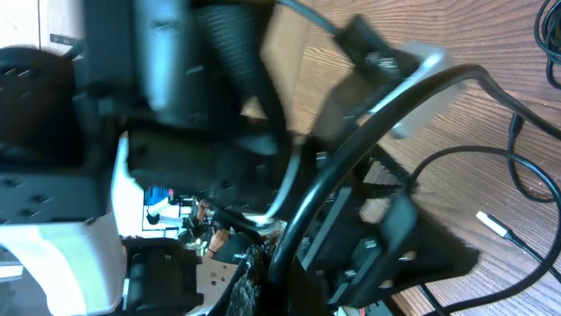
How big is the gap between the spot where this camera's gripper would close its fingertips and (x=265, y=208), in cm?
6.8

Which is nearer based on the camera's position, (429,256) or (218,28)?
(218,28)

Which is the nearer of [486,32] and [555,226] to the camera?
[555,226]

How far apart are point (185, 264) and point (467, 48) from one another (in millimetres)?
474

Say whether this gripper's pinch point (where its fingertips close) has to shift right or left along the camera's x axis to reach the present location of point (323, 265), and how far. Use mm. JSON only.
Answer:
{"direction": "right", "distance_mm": 25}

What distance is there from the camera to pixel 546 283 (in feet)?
0.983

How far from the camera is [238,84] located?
12.2cm

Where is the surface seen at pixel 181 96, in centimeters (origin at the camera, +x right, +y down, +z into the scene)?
(-4.0, -2.5, 11.9)

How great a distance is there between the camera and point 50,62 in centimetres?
13.8

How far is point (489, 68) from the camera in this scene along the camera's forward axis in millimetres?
368

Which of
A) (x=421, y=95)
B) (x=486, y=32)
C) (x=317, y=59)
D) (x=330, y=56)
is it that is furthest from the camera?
(x=317, y=59)

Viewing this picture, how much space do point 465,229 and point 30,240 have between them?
0.458m

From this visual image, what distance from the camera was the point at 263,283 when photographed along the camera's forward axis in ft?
0.225

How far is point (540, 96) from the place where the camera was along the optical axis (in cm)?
31.6

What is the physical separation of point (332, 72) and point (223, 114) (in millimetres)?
638

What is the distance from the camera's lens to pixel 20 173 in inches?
4.61

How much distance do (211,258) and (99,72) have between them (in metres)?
0.295

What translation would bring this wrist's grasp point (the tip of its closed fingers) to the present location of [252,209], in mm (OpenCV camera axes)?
(-15, -5, 68)

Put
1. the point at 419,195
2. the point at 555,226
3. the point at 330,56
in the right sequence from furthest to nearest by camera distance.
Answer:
the point at 330,56 > the point at 419,195 > the point at 555,226

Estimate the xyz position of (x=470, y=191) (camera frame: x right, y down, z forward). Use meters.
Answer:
(0.259, 0.048, 0.380)

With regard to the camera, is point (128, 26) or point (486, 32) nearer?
point (128, 26)

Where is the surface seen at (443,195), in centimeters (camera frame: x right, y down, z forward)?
(24.3, 5.7, 41.4)

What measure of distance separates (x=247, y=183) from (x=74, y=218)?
0.310 feet

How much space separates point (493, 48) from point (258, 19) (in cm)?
39.9

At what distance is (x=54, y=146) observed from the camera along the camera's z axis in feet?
0.405

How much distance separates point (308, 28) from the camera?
0.854 meters

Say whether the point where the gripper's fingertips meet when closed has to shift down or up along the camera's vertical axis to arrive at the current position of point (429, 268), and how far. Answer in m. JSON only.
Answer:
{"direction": "down", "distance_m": 0.028}
